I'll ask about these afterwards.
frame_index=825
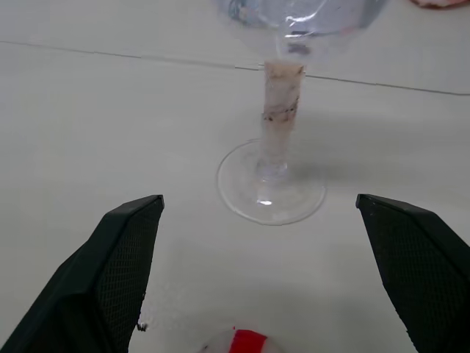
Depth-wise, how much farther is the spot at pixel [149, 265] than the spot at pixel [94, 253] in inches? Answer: Roughly 1.0 inches farther from the camera.
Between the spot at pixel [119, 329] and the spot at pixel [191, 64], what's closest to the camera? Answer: The spot at pixel [119, 329] is closer to the camera.
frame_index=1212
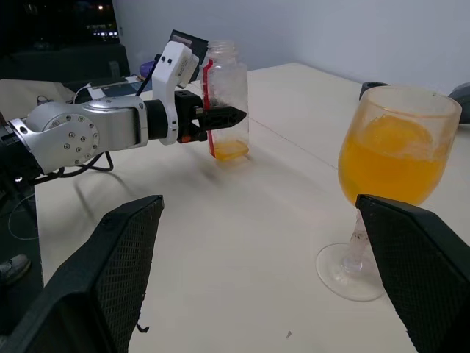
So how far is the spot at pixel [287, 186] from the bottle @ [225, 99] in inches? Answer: 5.3 inches
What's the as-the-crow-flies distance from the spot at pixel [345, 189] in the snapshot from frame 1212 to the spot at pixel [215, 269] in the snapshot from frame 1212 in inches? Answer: They're about 5.5 inches apart.
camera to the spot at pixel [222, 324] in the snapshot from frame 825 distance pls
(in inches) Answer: Its depth is about 4.7 inches.
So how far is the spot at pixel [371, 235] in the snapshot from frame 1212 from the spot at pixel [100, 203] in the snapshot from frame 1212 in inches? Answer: approx 12.9 inches
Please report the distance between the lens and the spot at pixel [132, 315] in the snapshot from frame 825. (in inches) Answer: The camera is 2.9 inches from the spot at pixel [132, 315] in the snapshot from frame 825.
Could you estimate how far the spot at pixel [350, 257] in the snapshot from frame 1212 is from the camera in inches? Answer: About 11.0 inches from the camera.
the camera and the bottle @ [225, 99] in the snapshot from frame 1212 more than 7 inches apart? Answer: Yes
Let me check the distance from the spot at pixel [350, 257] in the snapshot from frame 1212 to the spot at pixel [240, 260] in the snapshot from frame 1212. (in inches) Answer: Close to 4.2 inches.
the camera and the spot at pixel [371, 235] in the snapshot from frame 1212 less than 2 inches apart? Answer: No
